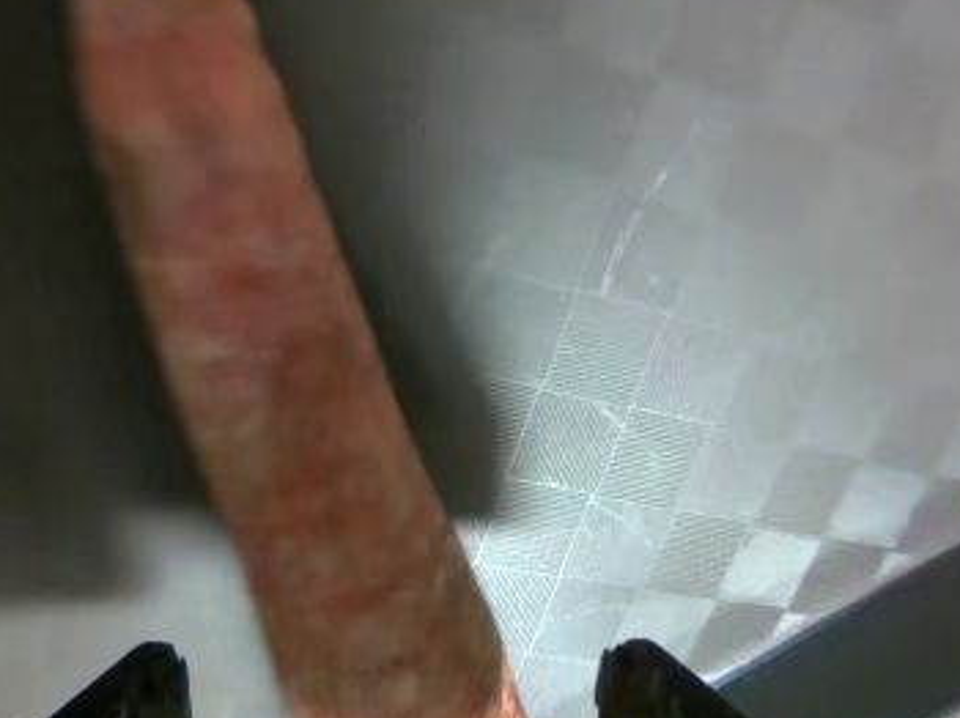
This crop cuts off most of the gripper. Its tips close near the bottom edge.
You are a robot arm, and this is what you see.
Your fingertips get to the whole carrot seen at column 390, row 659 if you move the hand 0.1 centimeters right, 0.8 centimeters up and 0.5 centimeters back.
